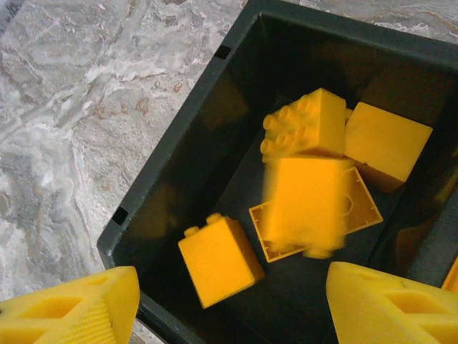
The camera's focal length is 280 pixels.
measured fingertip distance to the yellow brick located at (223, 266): 59 mm.
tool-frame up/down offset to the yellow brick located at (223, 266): Down by 38 mm.
